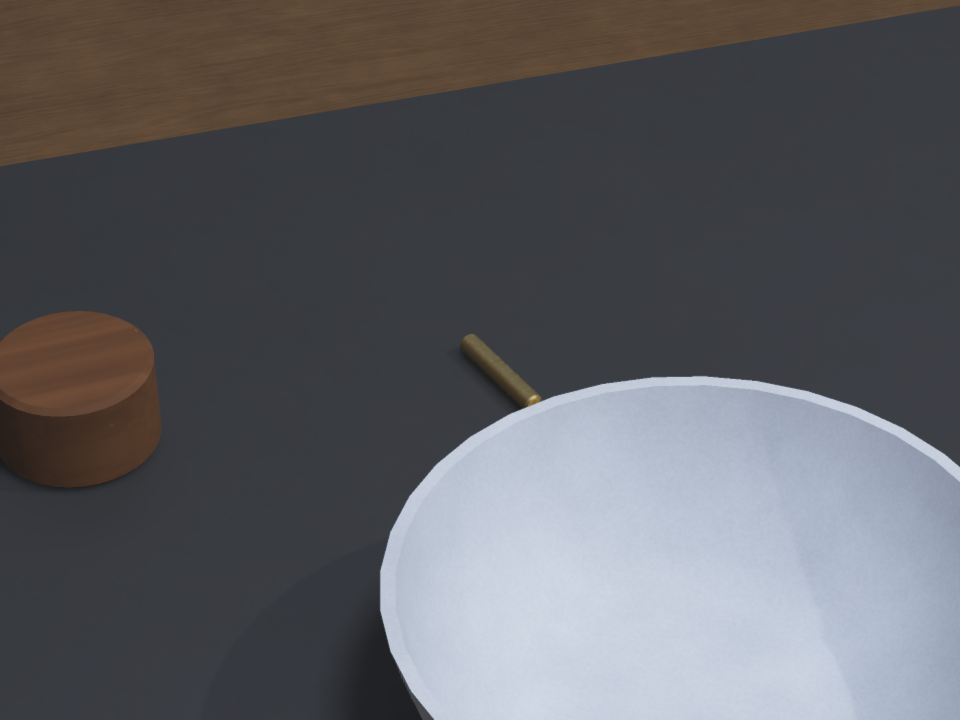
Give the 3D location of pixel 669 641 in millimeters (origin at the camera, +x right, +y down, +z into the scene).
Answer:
(41, 60, 524)

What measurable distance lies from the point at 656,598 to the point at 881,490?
0.05 meters

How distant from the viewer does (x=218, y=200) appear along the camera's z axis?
0.66 metres

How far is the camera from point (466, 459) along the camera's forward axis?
515mm

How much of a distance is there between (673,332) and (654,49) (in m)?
1.62

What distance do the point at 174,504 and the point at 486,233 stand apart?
13.0cm

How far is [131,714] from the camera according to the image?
0.51m

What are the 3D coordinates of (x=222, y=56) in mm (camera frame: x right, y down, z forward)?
(-232, -274, 2202)

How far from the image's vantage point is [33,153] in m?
2.08

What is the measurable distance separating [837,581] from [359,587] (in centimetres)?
10.5

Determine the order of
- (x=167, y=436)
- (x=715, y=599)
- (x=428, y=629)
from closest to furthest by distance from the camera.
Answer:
(x=428, y=629), (x=715, y=599), (x=167, y=436)

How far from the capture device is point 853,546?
52.7cm

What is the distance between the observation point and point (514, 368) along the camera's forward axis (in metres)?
0.60

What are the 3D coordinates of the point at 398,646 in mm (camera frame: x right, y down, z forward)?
(-16, 55, 470)

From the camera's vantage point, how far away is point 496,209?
2.156 ft

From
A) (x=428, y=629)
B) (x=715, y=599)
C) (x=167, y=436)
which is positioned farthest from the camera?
(x=167, y=436)

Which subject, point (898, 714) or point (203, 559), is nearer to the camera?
point (898, 714)

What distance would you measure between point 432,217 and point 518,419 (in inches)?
5.59

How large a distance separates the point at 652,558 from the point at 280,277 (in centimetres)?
14.7

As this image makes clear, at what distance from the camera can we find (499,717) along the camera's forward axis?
1.638 feet

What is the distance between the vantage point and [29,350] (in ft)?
1.87
